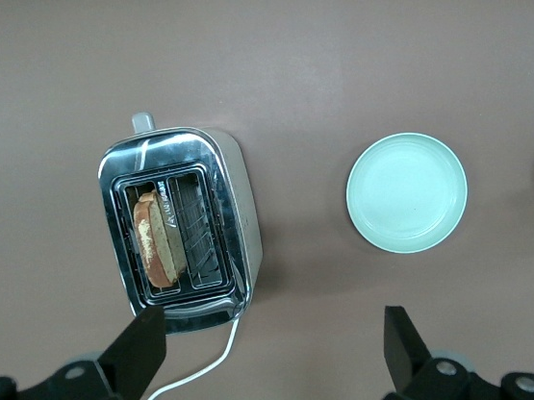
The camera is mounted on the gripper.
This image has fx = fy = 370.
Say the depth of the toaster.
I'd say 44.3 cm.
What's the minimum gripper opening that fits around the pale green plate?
Just about 19.9 cm.
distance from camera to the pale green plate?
The camera is 62.0 cm from the pale green plate.
